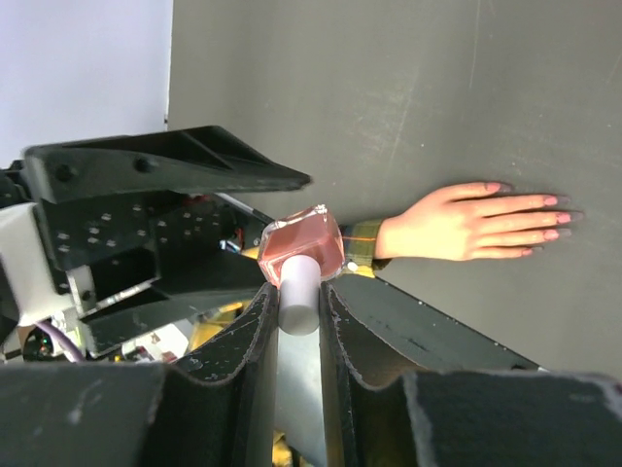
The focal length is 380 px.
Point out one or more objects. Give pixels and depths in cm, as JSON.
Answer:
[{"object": "nails", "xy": [560, 219], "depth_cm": 37.9}]

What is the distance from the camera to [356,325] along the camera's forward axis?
0.099 meters

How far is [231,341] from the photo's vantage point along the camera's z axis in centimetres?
8.8

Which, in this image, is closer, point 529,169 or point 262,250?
point 262,250

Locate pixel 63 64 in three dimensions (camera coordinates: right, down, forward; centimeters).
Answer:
(-44.3, -30.8, 67.5)

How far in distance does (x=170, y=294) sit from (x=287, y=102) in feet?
1.471

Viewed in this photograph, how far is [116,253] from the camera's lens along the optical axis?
0.202 metres

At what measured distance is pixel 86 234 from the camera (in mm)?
189

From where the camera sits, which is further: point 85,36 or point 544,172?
point 85,36

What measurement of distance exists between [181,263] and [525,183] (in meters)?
0.360

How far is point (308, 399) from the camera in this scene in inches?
27.02

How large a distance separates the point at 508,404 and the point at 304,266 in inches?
4.65

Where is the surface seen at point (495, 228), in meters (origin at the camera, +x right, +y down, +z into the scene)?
(0.199, -0.009, 0.410)

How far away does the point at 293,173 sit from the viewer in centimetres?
19.6

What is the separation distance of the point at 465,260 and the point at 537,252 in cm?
7.5

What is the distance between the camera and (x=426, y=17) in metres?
0.432

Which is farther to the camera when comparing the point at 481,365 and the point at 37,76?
the point at 37,76

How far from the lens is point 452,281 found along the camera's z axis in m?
0.479
